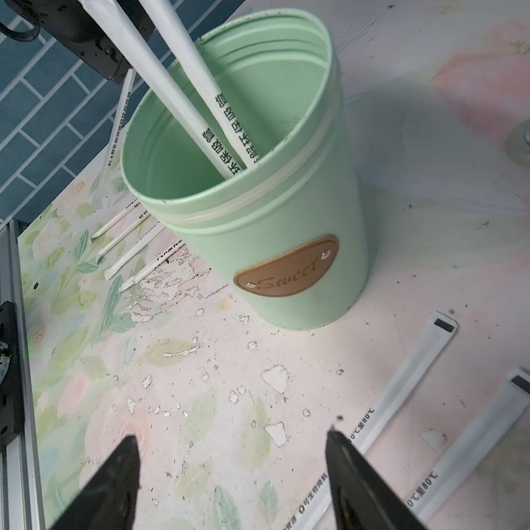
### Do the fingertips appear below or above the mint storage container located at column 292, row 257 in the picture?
Below

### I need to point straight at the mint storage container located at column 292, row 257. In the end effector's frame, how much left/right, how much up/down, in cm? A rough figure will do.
3 cm to the right / 3 cm up

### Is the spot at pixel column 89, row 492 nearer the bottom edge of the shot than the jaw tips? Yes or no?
Yes

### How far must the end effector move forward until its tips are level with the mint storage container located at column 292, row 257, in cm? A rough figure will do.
7 cm

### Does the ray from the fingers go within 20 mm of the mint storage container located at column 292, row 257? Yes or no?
No

